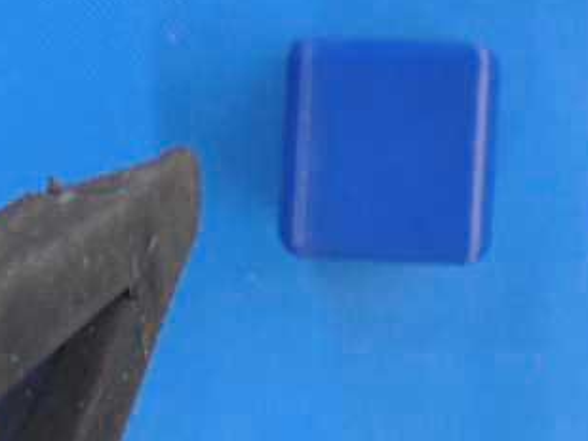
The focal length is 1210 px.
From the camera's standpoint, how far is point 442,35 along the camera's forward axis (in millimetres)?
255

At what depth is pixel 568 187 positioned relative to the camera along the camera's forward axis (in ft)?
0.844

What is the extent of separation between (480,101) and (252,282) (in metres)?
0.070

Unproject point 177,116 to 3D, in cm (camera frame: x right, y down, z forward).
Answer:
(-2.5, -2.2, 25.9)

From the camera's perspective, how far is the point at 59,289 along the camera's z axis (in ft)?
0.390

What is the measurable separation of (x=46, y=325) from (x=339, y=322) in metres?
0.150

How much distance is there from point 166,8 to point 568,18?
86 millimetres

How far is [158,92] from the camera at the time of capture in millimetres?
259

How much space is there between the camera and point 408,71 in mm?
220

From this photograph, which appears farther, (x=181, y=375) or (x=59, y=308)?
(x=181, y=375)

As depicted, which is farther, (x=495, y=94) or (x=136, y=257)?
(x=495, y=94)

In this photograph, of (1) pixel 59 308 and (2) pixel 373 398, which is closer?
(1) pixel 59 308

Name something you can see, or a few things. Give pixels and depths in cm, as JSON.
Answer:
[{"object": "blue block", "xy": [385, 151], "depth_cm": 22.0}]

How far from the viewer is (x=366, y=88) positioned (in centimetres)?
22.0

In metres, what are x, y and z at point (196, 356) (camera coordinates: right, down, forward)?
(-0.021, 0.029, 0.264)

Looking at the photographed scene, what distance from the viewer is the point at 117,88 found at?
259 mm

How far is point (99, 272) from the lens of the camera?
0.130 metres
